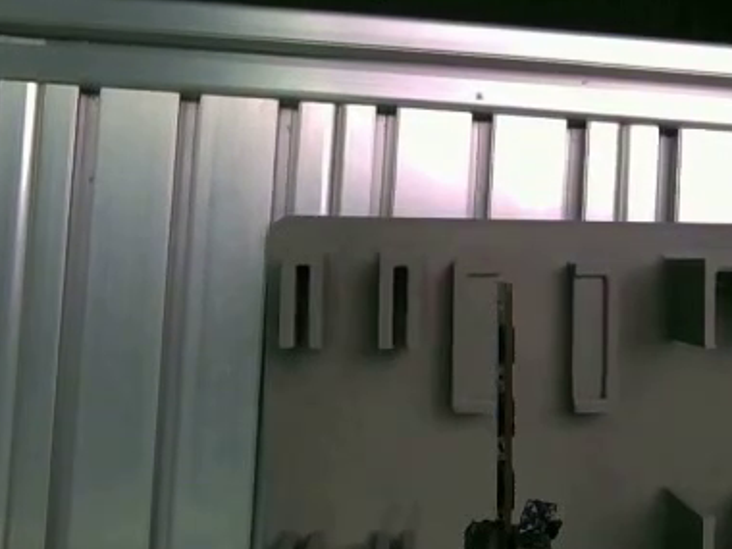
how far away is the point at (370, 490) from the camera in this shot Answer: about 0.305 metres
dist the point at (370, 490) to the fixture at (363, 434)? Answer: about 0.022 metres
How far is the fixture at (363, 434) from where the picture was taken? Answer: about 0.304 metres
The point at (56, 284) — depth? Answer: about 0.312 metres
